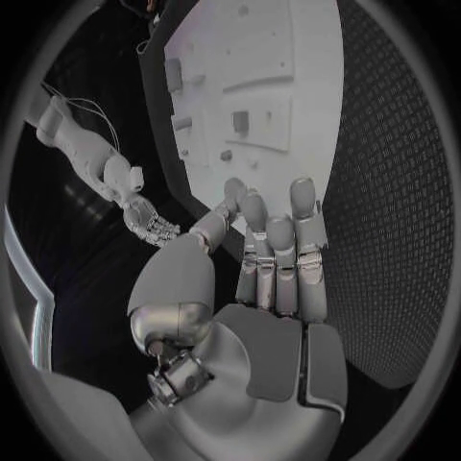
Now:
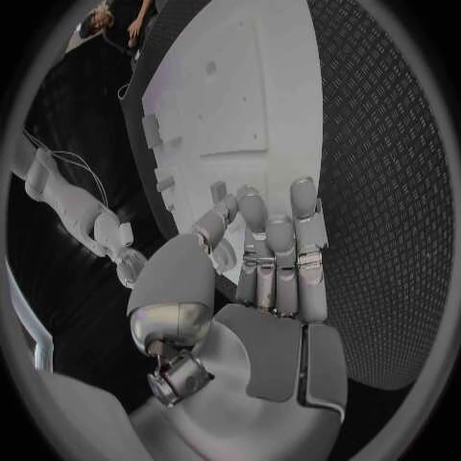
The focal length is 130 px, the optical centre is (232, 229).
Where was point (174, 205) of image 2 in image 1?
[188, 150]
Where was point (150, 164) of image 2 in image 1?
[165, 112]
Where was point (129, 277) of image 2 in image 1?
[135, 221]
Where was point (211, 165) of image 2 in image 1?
[234, 98]
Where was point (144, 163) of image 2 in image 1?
[160, 114]
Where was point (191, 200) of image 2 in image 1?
[208, 140]
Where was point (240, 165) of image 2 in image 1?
[264, 95]
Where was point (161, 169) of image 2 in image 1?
[179, 113]
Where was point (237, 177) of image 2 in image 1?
[261, 105]
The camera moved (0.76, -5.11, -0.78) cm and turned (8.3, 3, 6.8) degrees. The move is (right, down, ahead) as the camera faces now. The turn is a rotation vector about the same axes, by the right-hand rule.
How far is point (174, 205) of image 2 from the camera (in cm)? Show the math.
Same point in image 1: (188, 150)
Lens distortion: too large to triangulate
Estimated depth ≈ 30.2 cm
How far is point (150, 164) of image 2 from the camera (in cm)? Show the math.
Same point in image 1: (165, 112)
Lens distortion: too large to triangulate
Estimated depth ≈ 35.7 cm
